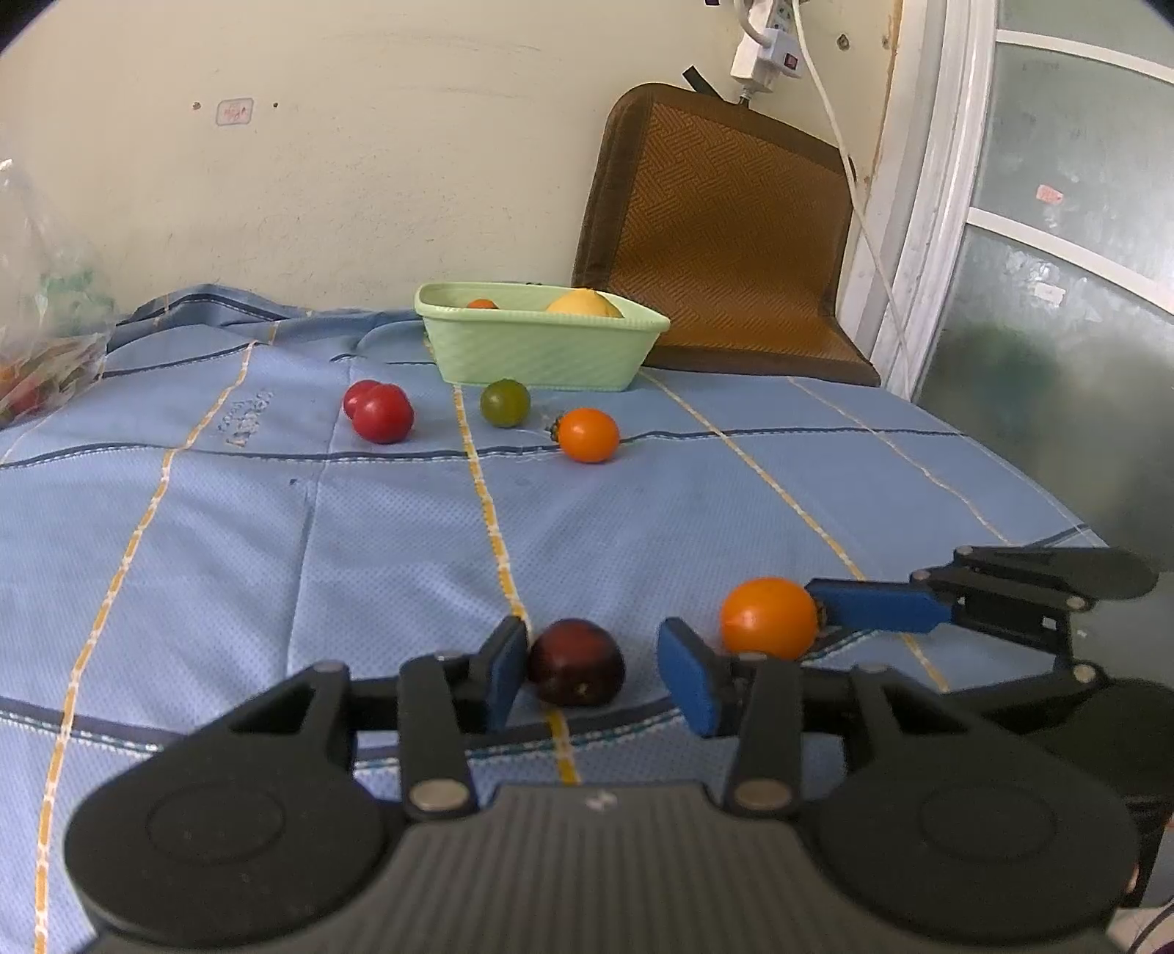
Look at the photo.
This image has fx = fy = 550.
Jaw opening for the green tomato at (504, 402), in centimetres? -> Roughly 2.7 centimetres.
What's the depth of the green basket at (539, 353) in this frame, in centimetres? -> Depth: 33.1 centimetres.
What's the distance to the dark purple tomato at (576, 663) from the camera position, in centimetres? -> 14.0 centimetres from the camera.
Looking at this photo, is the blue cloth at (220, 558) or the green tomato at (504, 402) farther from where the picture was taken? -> Farther: the green tomato
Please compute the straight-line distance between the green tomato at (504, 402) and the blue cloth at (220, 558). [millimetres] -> Roughly 164 millimetres in a straight line.
